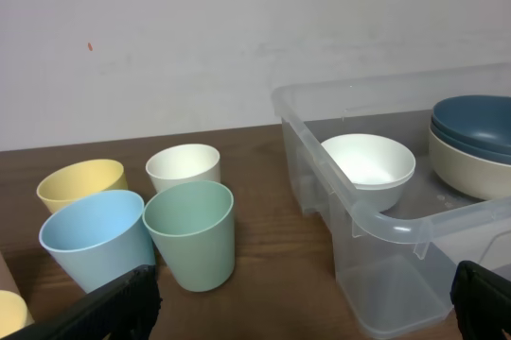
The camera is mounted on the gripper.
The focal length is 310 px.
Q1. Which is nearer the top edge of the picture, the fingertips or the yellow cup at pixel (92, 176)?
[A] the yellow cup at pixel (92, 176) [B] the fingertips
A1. A

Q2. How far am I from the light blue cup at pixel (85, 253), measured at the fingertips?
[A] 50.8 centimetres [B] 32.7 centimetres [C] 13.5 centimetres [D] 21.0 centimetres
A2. D

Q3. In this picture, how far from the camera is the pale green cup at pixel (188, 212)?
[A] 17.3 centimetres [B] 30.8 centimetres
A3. B

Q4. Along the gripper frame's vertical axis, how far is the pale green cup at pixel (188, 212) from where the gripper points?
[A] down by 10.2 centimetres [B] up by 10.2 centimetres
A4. A

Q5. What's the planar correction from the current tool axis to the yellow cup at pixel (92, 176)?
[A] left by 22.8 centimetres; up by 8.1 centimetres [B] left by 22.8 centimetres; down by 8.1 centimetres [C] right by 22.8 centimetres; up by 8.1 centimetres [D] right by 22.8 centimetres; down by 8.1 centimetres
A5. B

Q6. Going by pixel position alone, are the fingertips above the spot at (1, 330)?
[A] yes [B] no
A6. A

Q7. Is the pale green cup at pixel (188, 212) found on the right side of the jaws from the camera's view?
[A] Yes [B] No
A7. B

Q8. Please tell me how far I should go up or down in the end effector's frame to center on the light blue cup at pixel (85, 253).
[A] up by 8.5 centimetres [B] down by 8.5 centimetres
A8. B

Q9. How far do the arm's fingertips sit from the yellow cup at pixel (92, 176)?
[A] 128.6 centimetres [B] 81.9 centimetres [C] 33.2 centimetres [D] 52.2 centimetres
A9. C

